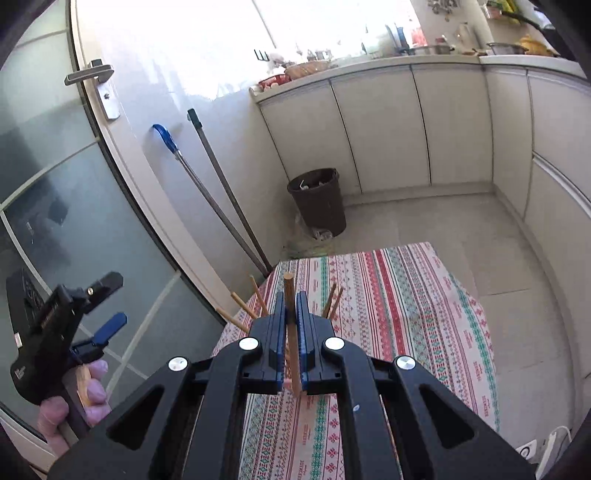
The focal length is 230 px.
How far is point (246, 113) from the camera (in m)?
0.964
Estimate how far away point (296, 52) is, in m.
1.213
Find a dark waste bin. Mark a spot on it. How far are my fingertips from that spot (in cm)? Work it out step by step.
Where the fingertips would meet: at (293, 306), depth ≈ 12.9 cm
Dark waste bin: at (318, 202), depth ≈ 101.6 cm
Ahead = object depth - fingertip depth = 101.6 - 12.9 = 88.7 cm
Right of the fingertips ≈ 12.2 cm
Down from the fingertips ≈ -22.4 cm
Total distance = sqrt(ahead^2 + right^2 + down^2) = sqrt(88.7^2 + 12.2^2 + (-22.4)^2) = 92.3 cm
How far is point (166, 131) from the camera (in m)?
0.532
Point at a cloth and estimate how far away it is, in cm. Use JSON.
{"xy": [401, 302], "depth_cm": 42.8}
